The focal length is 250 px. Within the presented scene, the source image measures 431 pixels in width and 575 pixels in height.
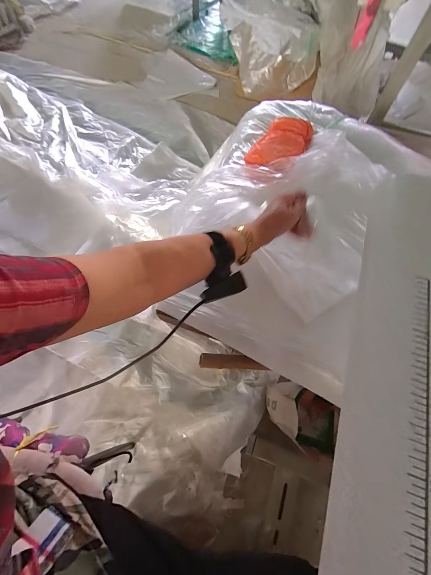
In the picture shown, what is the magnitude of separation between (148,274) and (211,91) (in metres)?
1.614

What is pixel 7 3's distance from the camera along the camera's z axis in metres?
1.556

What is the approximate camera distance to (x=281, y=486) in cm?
68.5

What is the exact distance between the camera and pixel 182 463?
28.01 inches

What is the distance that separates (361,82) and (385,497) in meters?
1.604

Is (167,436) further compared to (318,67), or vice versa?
(318,67)

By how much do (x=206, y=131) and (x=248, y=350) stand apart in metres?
1.359

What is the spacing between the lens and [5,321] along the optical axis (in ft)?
0.540

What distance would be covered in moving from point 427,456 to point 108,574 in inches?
13.03

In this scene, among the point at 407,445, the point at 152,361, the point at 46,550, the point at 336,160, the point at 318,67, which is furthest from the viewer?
the point at 318,67

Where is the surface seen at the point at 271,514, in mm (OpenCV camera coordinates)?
(142, 581, 653)

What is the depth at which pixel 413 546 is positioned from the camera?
14.7 cm

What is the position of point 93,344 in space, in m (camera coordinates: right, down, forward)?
(-0.410, 0.192, 0.854)

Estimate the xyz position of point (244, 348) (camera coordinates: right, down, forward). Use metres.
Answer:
(0.052, 0.109, 0.457)

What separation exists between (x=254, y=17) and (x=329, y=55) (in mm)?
359

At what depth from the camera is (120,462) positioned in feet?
2.321

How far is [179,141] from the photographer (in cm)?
125.5

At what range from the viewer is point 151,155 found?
3.856ft

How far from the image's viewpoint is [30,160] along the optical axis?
1153 millimetres

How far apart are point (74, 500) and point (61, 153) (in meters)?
1.403

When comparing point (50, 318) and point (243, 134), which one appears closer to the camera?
point (50, 318)

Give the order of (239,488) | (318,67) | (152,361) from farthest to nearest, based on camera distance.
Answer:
(318,67), (152,361), (239,488)

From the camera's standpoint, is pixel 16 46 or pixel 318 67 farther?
pixel 16 46
